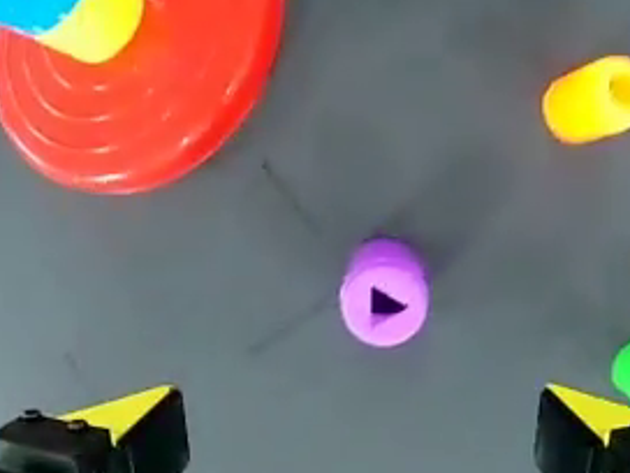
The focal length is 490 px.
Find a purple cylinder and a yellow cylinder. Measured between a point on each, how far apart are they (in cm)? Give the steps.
Purple cylinder: pixel (383, 295), depth: about 17.5 cm
Yellow cylinder: pixel (603, 98), depth: about 16.3 cm
Gap across the image: about 10.8 cm
Depth gap = 17.5 - 16.3 = 1.2 cm
Total distance = sqrt(gap across the image^2 + depth gap^2) = sqrt(10.8^2 + 1.2^2) = 10.9 cm
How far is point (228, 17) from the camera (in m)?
0.19
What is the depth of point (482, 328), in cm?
22.4
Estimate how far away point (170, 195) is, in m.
0.22
